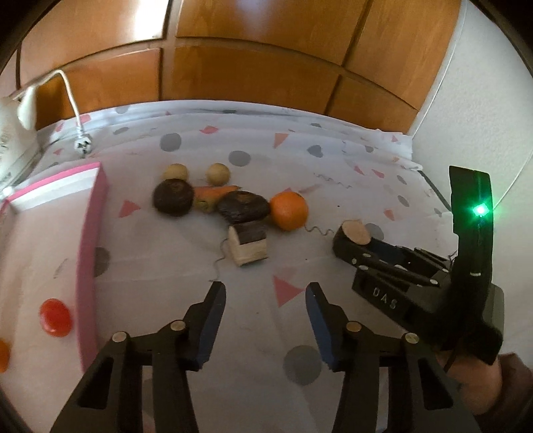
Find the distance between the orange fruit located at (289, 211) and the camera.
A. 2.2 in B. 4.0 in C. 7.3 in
C.
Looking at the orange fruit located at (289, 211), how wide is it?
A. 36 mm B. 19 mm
A.
